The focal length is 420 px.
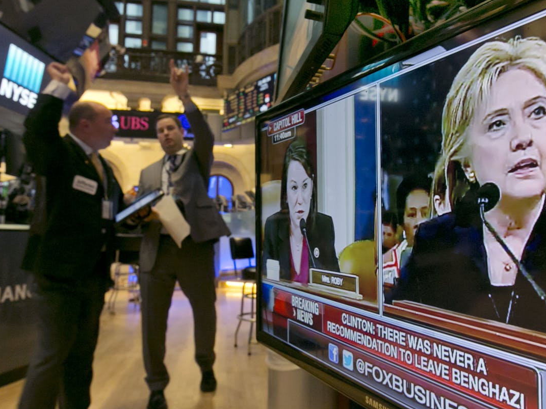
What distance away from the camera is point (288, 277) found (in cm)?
92

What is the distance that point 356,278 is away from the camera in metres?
0.72

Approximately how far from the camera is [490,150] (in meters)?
0.50

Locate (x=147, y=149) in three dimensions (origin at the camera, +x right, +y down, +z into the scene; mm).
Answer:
(-3302, -1451, 11329)

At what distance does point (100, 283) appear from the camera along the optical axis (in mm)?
2077

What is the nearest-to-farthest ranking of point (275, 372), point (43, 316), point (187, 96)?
point (275, 372), point (43, 316), point (187, 96)

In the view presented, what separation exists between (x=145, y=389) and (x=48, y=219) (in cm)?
144

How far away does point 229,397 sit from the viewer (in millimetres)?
2552

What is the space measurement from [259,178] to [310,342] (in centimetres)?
43

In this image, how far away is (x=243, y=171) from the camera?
11613 millimetres

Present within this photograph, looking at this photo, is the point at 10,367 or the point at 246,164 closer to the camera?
the point at 10,367

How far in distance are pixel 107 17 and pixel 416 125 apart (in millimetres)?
6412

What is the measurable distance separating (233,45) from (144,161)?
4103 mm

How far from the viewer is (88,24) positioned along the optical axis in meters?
5.66

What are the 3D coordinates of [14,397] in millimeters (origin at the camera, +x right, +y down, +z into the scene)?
(-1578, 1182, 2677)

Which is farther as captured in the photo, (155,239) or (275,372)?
(155,239)

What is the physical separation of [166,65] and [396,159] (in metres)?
12.2

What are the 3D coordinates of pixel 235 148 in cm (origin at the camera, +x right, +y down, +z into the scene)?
(-101, -153, 1156)

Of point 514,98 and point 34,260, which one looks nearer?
point 514,98

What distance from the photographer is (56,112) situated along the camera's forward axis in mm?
1819

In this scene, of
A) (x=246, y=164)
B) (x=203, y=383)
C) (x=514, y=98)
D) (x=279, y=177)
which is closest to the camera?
(x=514, y=98)

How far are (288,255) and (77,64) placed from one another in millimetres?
6412

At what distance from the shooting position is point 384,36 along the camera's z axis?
3.36 feet
